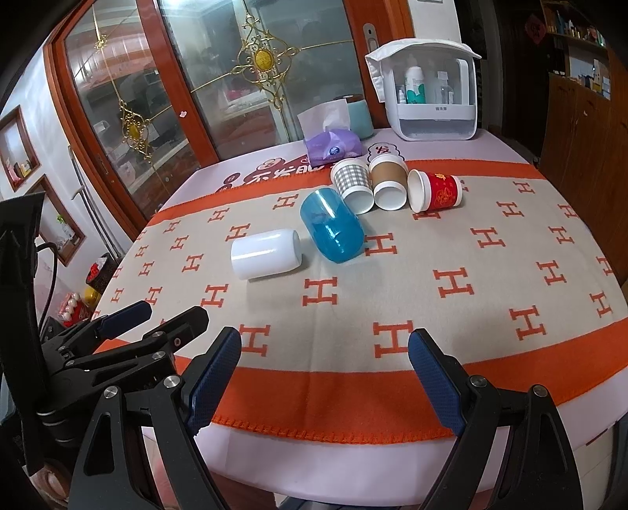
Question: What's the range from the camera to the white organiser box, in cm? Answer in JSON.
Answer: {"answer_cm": 52.3}

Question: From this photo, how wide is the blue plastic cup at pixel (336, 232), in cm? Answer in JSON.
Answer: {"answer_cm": 7.0}

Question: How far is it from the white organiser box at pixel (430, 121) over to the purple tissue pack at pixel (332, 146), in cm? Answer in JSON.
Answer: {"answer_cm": 29.1}

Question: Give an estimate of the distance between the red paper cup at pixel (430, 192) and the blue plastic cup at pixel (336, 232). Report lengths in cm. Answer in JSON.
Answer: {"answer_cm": 16.3}

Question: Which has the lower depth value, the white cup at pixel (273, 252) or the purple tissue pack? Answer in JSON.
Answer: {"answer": "white cup"}

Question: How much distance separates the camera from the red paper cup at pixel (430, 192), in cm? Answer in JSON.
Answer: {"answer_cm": 33.0}

